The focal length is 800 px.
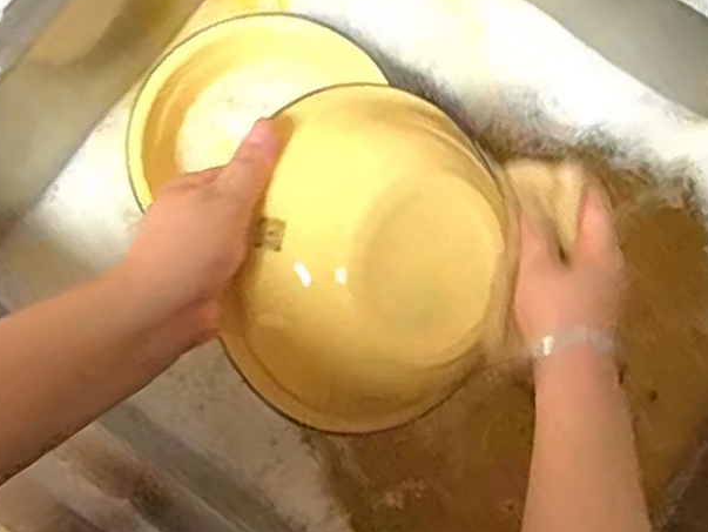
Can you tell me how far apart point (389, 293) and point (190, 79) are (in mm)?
293

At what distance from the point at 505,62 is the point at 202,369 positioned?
326mm

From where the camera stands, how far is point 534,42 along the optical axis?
614 millimetres

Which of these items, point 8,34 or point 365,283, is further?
point 8,34

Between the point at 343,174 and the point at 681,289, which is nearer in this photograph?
the point at 343,174

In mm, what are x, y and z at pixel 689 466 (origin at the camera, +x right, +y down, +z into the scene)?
(241, 145, 541)

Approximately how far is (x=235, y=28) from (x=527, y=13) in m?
0.22

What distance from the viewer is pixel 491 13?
0.62 m

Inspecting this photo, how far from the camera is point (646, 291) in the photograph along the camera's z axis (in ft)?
1.90

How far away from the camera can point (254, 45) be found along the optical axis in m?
0.63

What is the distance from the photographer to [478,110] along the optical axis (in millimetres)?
627

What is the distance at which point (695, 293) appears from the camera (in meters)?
0.57

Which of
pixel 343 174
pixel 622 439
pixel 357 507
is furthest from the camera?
pixel 357 507

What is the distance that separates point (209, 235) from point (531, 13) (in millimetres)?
352

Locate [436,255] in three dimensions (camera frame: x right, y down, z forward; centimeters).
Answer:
(4.5, -0.5, 42.3)

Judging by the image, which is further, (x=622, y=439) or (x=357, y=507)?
(x=357, y=507)

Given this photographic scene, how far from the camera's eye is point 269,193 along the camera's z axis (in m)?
0.41

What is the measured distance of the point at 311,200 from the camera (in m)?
0.41

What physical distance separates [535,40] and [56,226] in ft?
1.28

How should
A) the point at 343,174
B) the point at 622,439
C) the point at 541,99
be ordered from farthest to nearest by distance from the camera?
the point at 541,99
the point at 343,174
the point at 622,439

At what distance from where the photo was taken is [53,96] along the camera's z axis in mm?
647

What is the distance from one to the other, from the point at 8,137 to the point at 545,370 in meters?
0.44

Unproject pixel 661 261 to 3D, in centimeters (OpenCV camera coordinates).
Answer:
(23.2, -0.4, 57.8)
